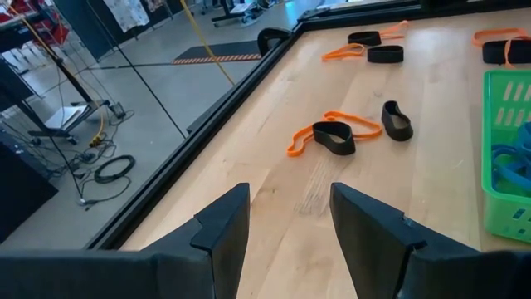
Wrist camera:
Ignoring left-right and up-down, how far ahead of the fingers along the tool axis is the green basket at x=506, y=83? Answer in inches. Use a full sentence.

The gripper's remaining advance to be level with the green basket at x=506, y=83 is 5.8 inches.

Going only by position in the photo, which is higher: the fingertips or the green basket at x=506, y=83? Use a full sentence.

The green basket at x=506, y=83 is higher in the photo.

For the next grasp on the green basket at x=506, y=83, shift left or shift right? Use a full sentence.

The lateral correction needed for the green basket at x=506, y=83 is to the right.

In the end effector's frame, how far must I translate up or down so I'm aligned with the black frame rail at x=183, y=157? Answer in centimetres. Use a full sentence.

The up/down move of the end effector in its own frame that lines it up with the black frame rail at x=183, y=157 is 6.9 centimetres down.

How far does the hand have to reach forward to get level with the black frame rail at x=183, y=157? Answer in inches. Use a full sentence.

Moving straight along its axis, the tool tip reaches the level of the black frame rail at x=183, y=157 after 8.9 inches.

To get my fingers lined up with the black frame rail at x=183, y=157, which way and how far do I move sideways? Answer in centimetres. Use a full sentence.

The lateral offset of the black frame rail at x=183, y=157 from the gripper fingertips is 11.9 centimetres left.

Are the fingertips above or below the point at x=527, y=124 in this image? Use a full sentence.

The fingertips appear below the point at x=527, y=124 in the image.

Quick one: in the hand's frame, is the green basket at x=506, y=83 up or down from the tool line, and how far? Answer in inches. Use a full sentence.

The gripper's vertical error to the green basket at x=506, y=83, expressed in its own frame, is 1.3 inches up.

